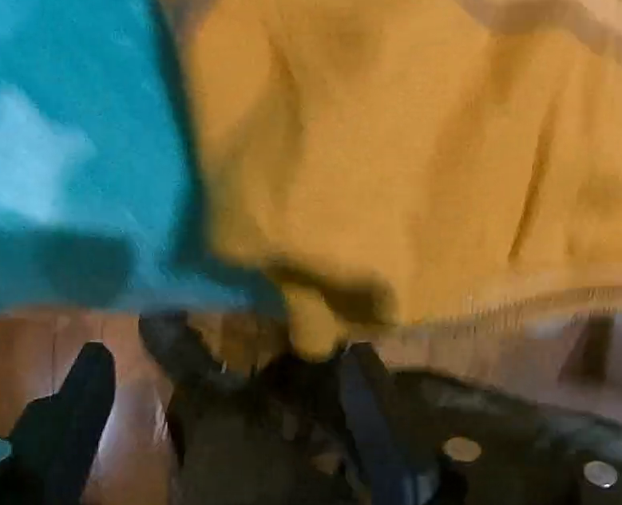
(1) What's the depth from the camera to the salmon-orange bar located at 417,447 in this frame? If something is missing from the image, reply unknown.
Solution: unknown
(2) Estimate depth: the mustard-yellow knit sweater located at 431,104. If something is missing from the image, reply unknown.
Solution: 158 mm
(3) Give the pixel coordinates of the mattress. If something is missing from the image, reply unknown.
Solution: unknown
